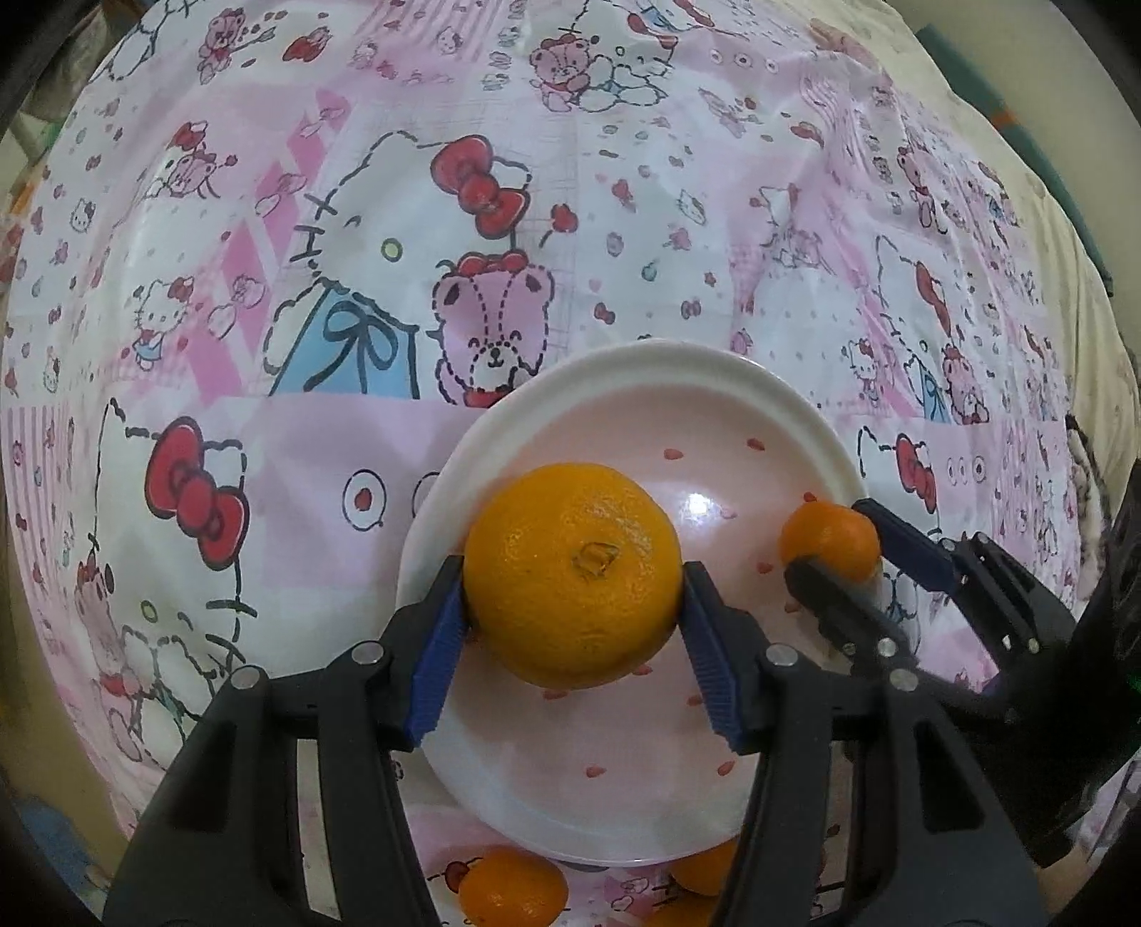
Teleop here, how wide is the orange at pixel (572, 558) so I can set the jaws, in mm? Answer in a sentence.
Width-wise, the orange at pixel (572, 558) comes in at 54 mm.
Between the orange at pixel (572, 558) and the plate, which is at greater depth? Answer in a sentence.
As for the orange at pixel (572, 558) and the plate, the farther away is the plate.
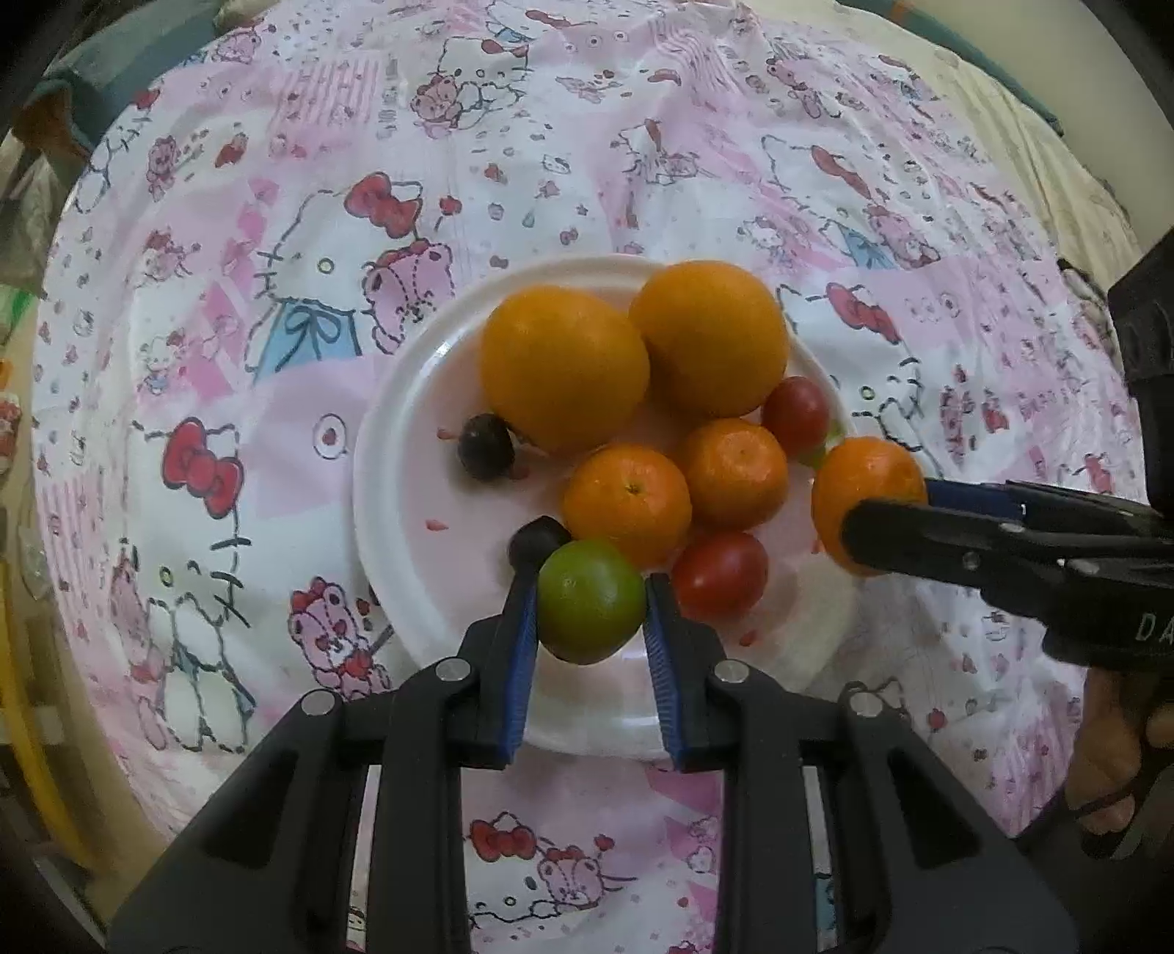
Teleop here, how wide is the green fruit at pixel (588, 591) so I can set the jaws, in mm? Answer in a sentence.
Width-wise, the green fruit at pixel (588, 591) comes in at 27 mm.
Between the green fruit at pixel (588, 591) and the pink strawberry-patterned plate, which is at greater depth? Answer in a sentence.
As for the green fruit at pixel (588, 591) and the pink strawberry-patterned plate, the farther away is the pink strawberry-patterned plate.
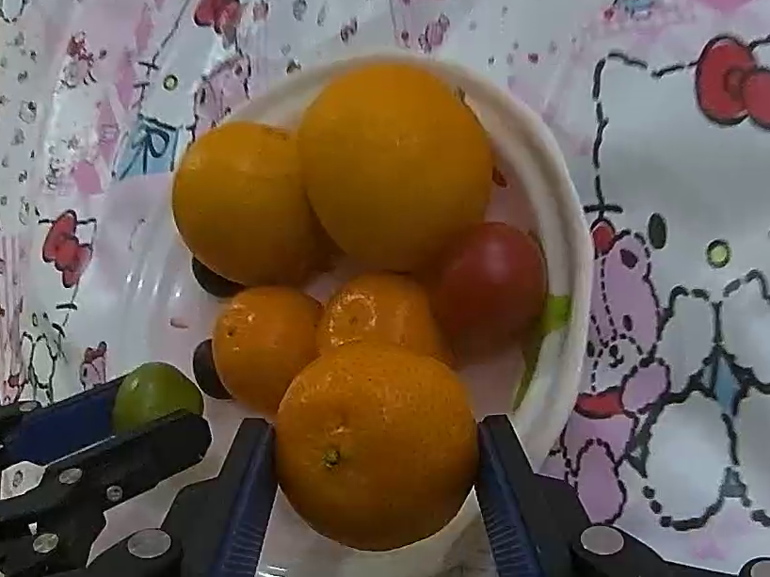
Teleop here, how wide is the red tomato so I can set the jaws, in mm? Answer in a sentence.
Width-wise, the red tomato comes in at 33 mm.
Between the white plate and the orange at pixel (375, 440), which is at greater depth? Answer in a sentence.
As for the white plate and the orange at pixel (375, 440), the farther away is the white plate.
